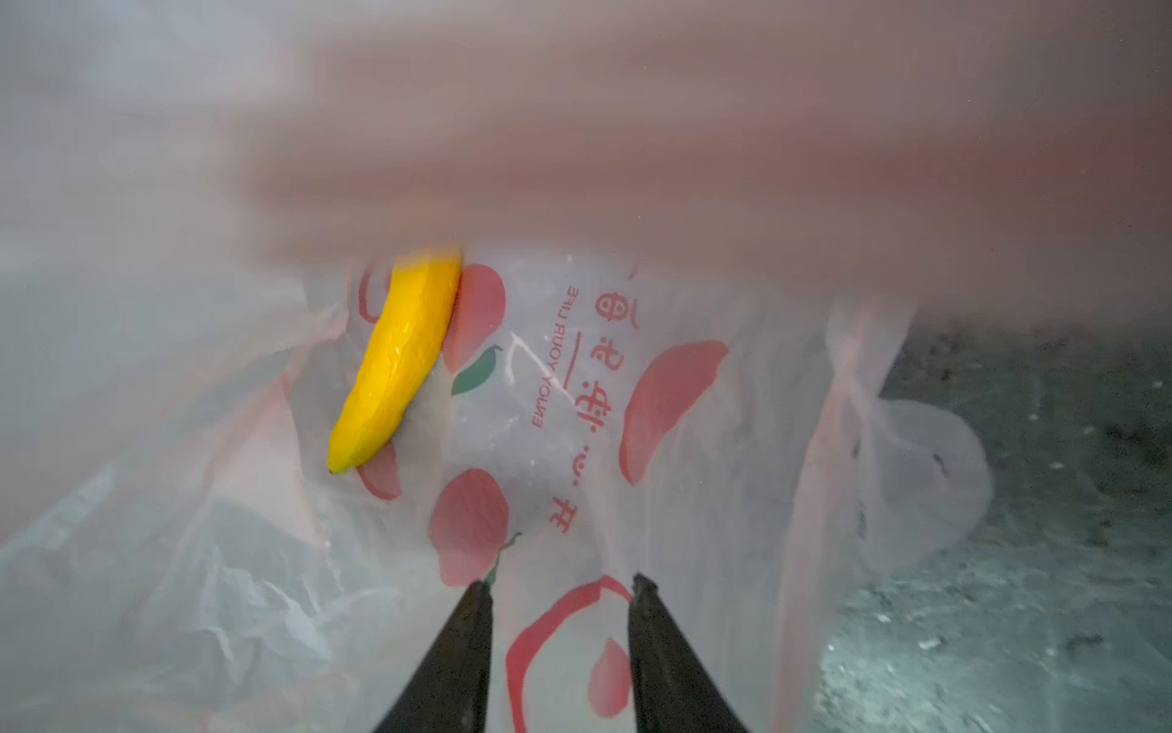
Length of the yellow banana? Answer: 11.9 cm
I'm curious how wide the yellow banana is. Answer: 3.5 cm
From this vantage point, how far off is the yellow banana? Answer: 21.8 cm
